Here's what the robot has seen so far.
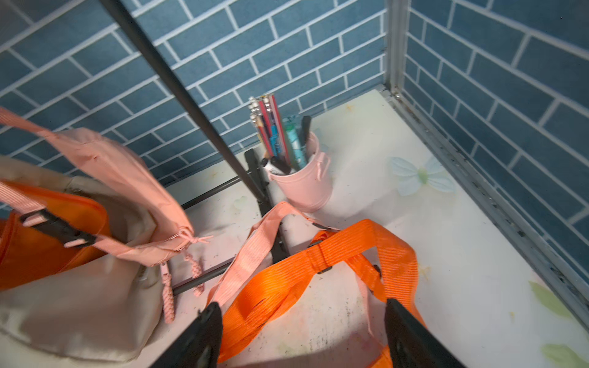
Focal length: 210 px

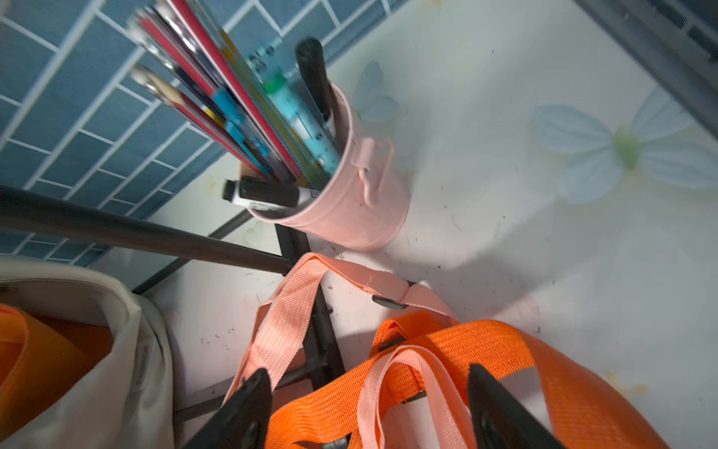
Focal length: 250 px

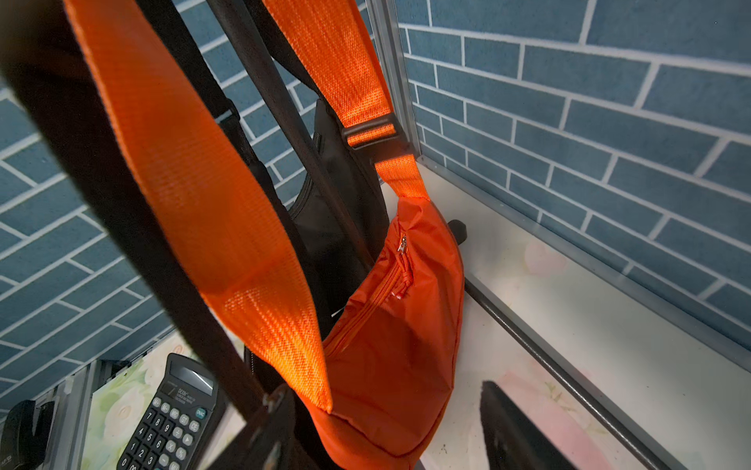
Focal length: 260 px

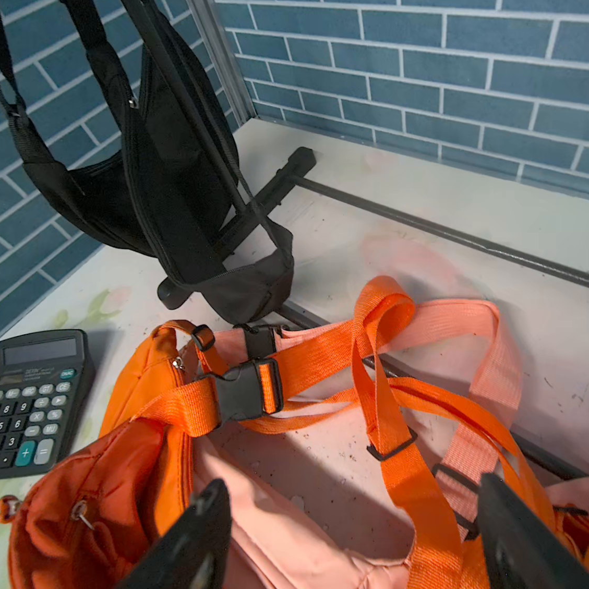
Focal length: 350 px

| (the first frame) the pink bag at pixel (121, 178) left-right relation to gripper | Left |
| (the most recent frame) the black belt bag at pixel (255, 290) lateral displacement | 7.8 centimetres to the left |
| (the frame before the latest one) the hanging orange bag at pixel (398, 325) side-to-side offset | 2.0 centimetres to the right |
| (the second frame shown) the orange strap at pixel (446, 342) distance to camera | 16.4 centimetres |
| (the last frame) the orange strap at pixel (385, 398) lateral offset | 3.2 centimetres to the right |
